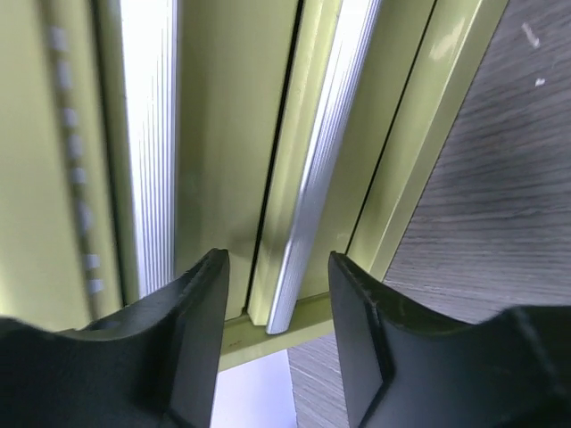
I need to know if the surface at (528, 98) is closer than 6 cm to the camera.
nope
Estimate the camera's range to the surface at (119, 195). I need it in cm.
Around 10.4 cm.
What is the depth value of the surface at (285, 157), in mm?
135 mm or so.
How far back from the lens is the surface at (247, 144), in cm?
Looks like 12.8 cm.
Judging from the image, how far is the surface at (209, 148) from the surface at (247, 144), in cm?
They're about 1.5 cm apart.
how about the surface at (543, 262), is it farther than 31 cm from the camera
nope
